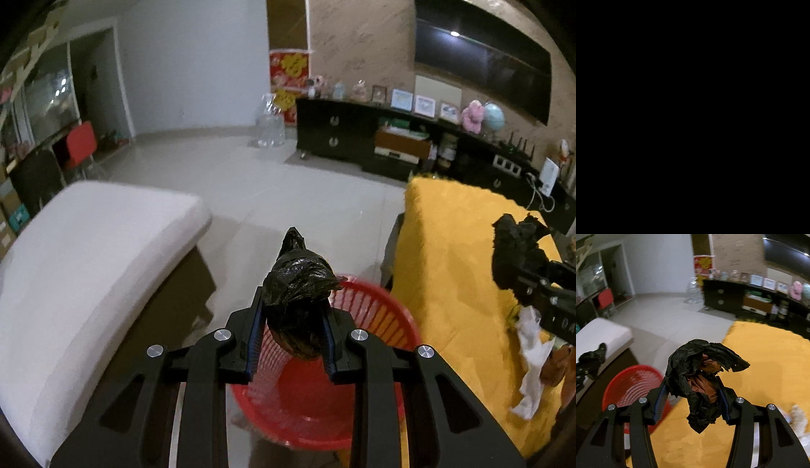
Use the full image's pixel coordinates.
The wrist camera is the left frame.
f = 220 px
Straight-line distance, point (x=426, y=216) to point (x=131, y=103), in m? 3.664 meters
the camera and point (x=169, y=300) more than 0.23 meters apart? Write 1 for yes and 0 for no. 1
What depth does the camera see the small knotted black bag at (x=296, y=288) at, in m? 0.100 meters
How far is the yellow table at (x=449, y=245) located from the small knotted black bag at (x=296, y=288), in m? 0.362 meters
